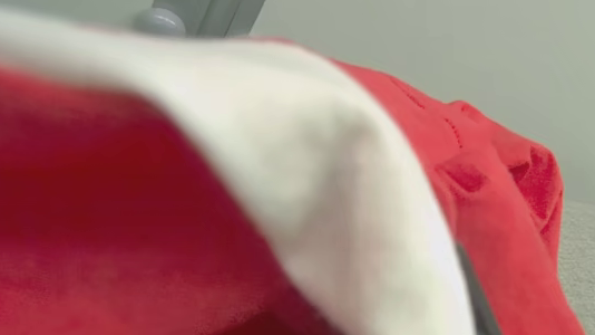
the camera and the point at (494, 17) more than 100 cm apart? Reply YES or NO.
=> NO
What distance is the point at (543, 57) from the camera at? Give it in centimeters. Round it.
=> Looks like 57 cm.
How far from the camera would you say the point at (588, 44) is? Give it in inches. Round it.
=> Its depth is about 22 in.
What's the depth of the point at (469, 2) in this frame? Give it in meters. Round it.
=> Somewhere near 0.51 m.
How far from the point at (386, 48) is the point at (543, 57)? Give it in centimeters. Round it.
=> About 18 cm.
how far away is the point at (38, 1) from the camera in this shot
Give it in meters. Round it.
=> 0.46 m or so.
